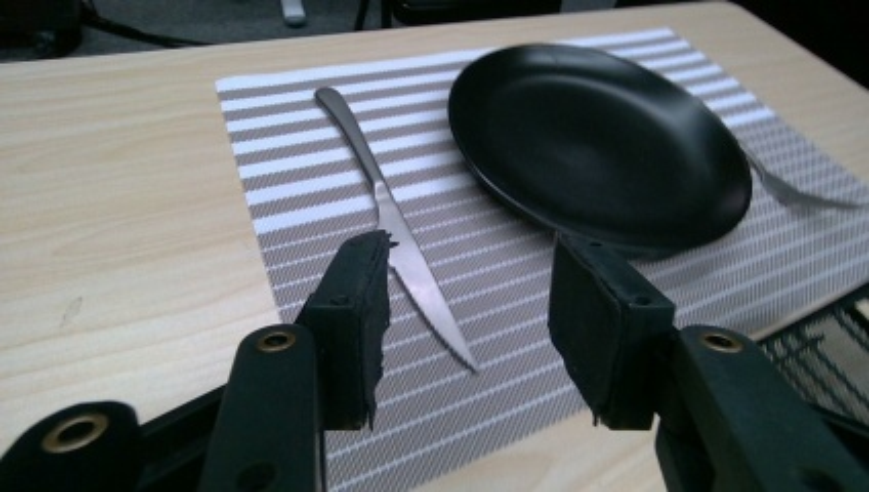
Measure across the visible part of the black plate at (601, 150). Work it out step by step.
Actual size ≈ 20.6 cm
Edges: (449, 97), (748, 197)
Size in pixels = sqrt((748 - 449)^2 + (197 - 97)^2) = 315 px
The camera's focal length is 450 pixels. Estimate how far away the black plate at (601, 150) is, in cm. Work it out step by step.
Depth = focal length * actual size / size in pixels = 450 * 20.6 / 315 = 29.4 cm
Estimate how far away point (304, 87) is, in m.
0.33
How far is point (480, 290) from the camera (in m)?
0.25
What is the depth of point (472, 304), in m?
0.24
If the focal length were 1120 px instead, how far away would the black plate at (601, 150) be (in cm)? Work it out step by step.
Depth = focal length * actual size / size in pixels = 1120 * 20.6 / 315 = 73.2 cm
